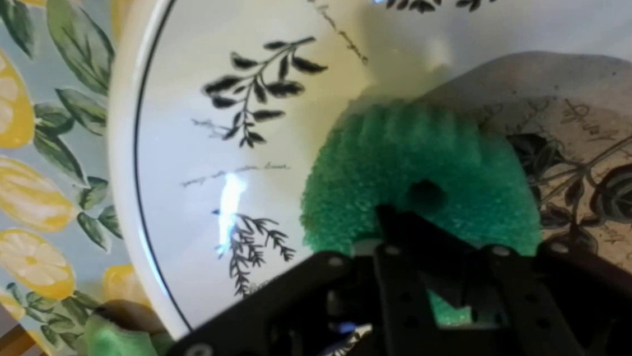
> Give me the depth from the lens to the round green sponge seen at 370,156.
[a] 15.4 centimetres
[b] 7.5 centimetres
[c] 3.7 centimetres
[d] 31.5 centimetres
a
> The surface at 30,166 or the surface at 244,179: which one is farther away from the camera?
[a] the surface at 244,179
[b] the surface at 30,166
b
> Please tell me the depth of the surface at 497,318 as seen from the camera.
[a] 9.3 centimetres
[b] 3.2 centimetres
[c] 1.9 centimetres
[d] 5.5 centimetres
a
